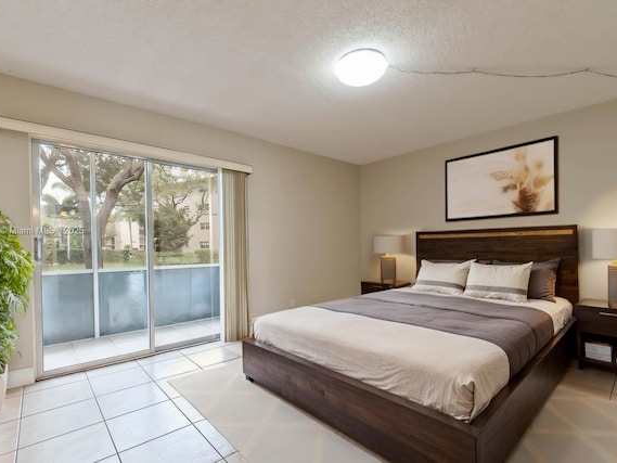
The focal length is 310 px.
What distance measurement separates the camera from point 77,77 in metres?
2.50

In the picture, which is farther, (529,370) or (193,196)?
(193,196)

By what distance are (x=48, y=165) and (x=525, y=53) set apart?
4.15 metres

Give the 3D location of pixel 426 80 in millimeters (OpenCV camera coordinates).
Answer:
(1012, -1298, 2684)

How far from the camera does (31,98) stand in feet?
8.38

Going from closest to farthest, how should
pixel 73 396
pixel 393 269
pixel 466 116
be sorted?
pixel 73 396, pixel 466 116, pixel 393 269

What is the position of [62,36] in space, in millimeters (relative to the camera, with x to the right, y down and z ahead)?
(-1651, -1307, 1992)

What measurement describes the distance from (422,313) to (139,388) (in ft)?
8.13

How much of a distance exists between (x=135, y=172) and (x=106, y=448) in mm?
2593

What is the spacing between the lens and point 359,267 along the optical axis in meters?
5.54

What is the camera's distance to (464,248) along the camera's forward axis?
13.5 ft

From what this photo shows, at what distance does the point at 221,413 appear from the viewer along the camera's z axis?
2.18 m

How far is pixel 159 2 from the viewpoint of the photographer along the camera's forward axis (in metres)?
1.74

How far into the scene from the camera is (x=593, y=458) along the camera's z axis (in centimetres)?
178

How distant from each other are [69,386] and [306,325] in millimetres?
2132

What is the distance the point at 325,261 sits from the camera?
4.96 metres

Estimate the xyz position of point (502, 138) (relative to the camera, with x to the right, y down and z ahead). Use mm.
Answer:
(2384, -1149, 3877)

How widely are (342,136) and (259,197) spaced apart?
4.47 ft

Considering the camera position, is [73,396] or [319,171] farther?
[319,171]

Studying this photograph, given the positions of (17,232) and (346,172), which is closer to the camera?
(17,232)

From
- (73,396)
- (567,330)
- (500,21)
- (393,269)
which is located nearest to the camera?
(500,21)

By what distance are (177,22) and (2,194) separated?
6.72 ft

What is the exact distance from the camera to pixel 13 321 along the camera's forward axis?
232 centimetres
